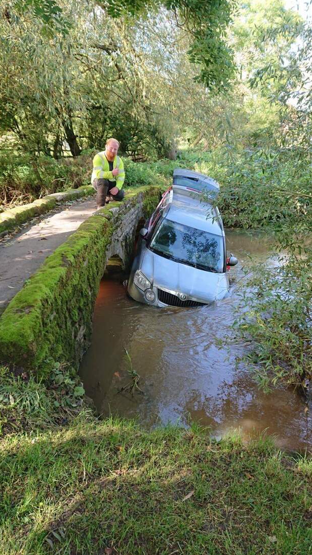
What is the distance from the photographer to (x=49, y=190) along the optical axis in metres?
11.5

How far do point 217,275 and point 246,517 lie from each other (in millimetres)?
5235

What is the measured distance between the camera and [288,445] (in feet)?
12.5

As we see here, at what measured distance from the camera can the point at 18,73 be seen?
9187 millimetres

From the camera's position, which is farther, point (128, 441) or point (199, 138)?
point (199, 138)

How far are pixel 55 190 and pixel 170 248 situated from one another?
21.3 feet

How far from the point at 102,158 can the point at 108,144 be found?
34cm

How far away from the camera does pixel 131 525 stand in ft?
7.19

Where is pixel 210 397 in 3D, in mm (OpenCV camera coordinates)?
(788, 1739, 4718)

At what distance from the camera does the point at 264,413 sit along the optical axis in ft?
14.5

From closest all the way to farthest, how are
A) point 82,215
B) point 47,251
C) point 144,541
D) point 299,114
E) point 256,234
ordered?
point 144,541 < point 299,114 < point 256,234 < point 47,251 < point 82,215

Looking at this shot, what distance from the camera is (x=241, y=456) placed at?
2956 mm

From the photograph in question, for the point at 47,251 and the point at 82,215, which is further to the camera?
the point at 82,215

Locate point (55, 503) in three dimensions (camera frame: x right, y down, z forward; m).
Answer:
(-0.68, 1.55, 2.23)

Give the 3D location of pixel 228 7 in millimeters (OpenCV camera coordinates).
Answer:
(1286, -4781, 5762)

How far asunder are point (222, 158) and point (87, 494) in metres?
3.76

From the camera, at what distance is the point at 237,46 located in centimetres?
1732

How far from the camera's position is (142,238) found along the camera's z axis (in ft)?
25.8

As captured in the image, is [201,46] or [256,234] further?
[201,46]

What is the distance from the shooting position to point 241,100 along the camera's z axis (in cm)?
1655

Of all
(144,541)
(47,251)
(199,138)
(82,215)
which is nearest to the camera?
(144,541)

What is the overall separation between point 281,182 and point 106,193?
4.97m

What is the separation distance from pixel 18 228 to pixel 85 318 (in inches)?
129
